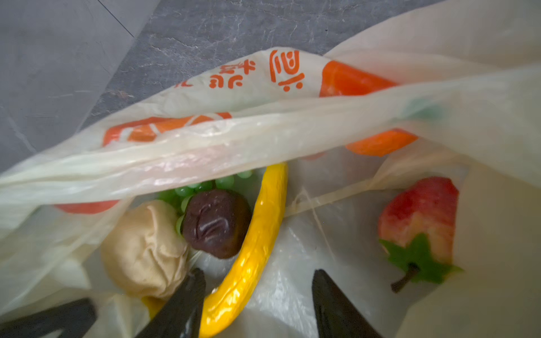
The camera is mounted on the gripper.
> Up or down in the image to point at the strawberry at pixel x=419, y=213?
A. up B. down
A
> Sideways distance, fingertips to the strawberry at pixel x=419, y=213?
A. right: 101 millimeters B. left: 101 millimeters
A
> Robot, is the dark brown ball at pixel x=216, y=223 under 100 millimeters from your finger tips?
A. No B. Yes
B
> In 3D, how far are the fingertips from the yellow banana at pixel x=264, y=223?
A. 59 millimeters B. 198 millimeters C. 108 millimeters
A
